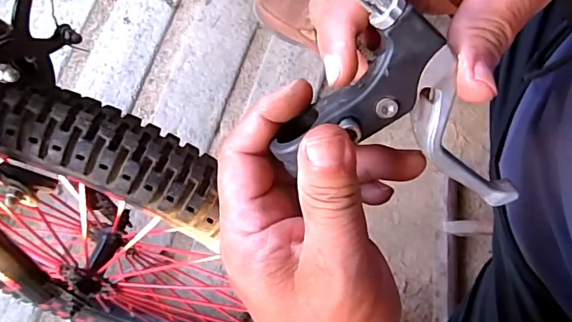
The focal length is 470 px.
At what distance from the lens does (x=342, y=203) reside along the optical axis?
18.4 cm

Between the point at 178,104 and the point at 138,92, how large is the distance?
3.12 inches

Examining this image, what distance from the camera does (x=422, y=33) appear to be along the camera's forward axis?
0.177 metres

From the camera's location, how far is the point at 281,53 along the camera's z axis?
81.3 centimetres

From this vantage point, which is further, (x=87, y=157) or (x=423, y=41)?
(x=87, y=157)

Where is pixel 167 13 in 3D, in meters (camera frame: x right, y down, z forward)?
(-0.215, -0.267, 0.847)

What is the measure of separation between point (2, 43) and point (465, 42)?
0.831 feet

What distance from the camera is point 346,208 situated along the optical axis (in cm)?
18.5

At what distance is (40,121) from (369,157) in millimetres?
197

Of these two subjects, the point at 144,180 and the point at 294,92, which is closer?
the point at 294,92

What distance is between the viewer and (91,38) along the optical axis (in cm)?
84.0

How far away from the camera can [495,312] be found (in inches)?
13.96

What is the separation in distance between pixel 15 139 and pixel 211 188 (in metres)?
0.121

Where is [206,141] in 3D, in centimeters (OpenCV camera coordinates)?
(-13.2, -3.2, 77.3)

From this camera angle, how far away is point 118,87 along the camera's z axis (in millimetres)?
806

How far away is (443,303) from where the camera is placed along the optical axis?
27.88 inches

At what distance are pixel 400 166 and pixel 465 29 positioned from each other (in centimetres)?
6.6

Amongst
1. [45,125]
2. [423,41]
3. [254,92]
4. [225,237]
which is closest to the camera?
[423,41]

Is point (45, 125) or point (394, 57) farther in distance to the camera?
point (45, 125)

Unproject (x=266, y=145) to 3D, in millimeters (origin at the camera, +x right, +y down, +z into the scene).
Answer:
(-9, -7, 207)

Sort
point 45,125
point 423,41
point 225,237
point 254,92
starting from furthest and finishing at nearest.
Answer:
point 254,92 > point 45,125 > point 225,237 > point 423,41

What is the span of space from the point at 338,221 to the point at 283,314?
1.78 inches

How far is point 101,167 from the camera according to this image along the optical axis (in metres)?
0.286
